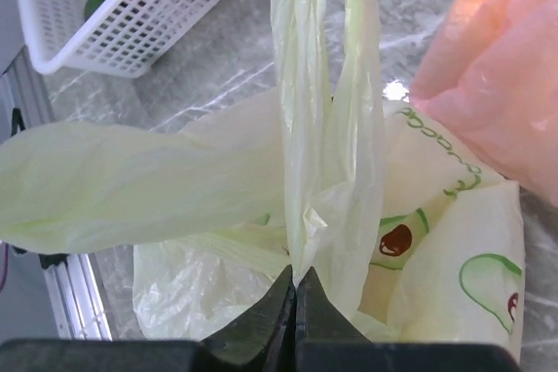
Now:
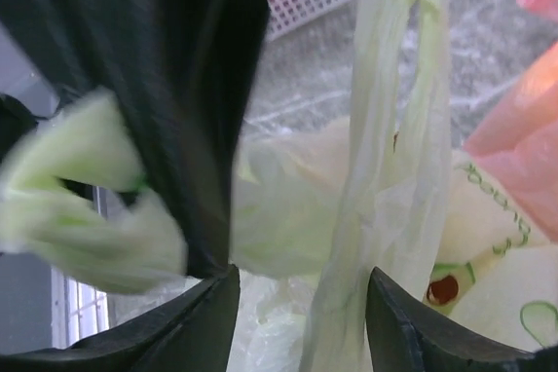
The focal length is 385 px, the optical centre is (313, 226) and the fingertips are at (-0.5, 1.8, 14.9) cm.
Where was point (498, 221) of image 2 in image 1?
[444, 166]
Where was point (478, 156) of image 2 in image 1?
[425, 99]
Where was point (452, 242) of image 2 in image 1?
[398, 194]
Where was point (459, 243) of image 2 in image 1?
[405, 194]
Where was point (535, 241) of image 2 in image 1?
[488, 181]
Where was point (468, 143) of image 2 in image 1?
[415, 87]
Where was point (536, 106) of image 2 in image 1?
[468, 34]
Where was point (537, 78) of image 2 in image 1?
[464, 2]
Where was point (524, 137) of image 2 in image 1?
[463, 71]
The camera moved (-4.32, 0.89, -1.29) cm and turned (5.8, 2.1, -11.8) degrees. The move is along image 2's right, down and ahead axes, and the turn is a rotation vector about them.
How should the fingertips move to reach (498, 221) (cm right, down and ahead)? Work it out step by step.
Same point in image 1: (444, 166)
Lens distortion: small
Without the rotation = (444, 166) rotated by (-5.8, -2.1, 11.8) degrees = (433, 232)
Parallax in x = 433 - 498 = -65 px
Pixels from centre = 433 - 313 = 120 px
Depth = (focal length · move right - pixels from centre · move ahead) / parallax = (385 · (-4.32) - 120 · (-1.29)) / (-65) = (-1663.2 - (-154.8)) / (-65) = -1508.4 / (-65) = 23.2 cm
Right of the camera = (x - centre x) · depth / focal length = (498 - 313) · 23.2 / 385 = 11.1 cm
Down from the camera = (y - centre y) · depth / focal length = (221 - 226) · 23.2 / 385 = -0.3 cm
Offset = (right, down, depth) - fingertips = (11.1, -0.3, 23.2) - (-0.5, 1.8, 14.9) = (11.6, -2.1, 8.3) cm
Between the fingers? no
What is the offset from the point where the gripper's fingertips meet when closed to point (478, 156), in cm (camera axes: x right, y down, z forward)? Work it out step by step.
Same point in image 1: (425, 99)
Lens distortion: small
Without the rotation = (425, 99) rotated by (-5.8, -2.1, 11.8) degrees = (426, 165)
Parallax in x = 426 - 478 = -52 px
Pixels from centre = 426 - 313 = 113 px
Depth = (focal length · move right - pixels from centre · move ahead) / parallax = (385 · (-4.32) - 113 · (-1.29)) / (-52) = (-1663.2 - (-145.77)) / (-52) = -1517.43 / (-52) = 29.2 cm
Right of the camera ≈ 12.7 cm
Down from the camera ≈ -5.4 cm
Offset = (right, down, depth) - fingertips = (12.7, -5.4, 29.2) - (-0.5, 1.8, 14.9) = (13.2, -7.2, 14.3) cm
Between the fingers? no
